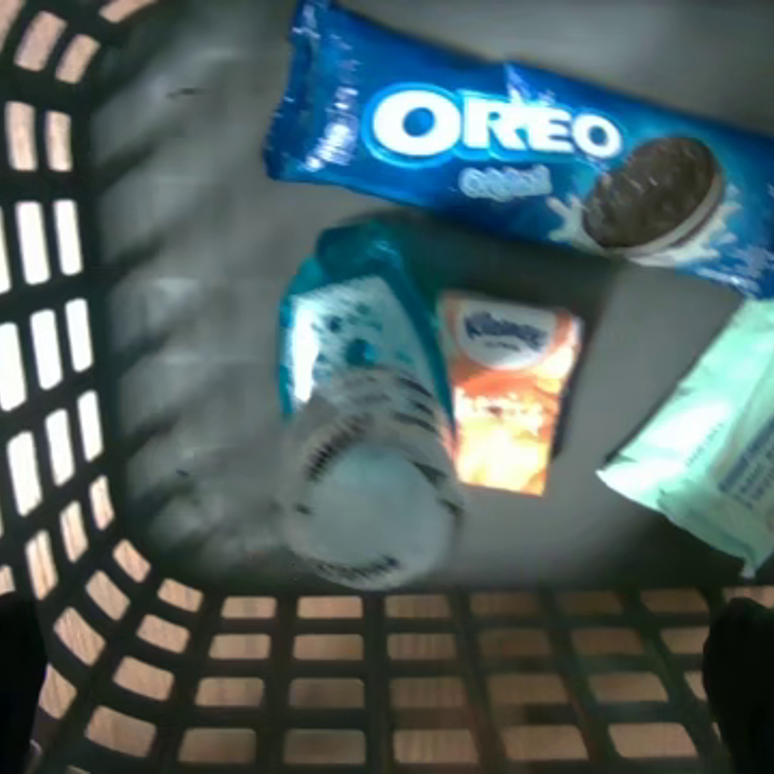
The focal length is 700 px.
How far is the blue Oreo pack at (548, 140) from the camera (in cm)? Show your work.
Actual size ≈ 5.6 cm
Edge pixels: (521, 237), (567, 78)
Size in pixels = √((567 - 521)² + (237 - 78)²) = 166 px
Distance = focal length × actual size / size in pixels = 700 × 5.6 / 166 = 23.6 cm
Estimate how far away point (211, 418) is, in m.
0.29
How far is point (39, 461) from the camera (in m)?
0.23
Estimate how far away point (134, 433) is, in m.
0.29
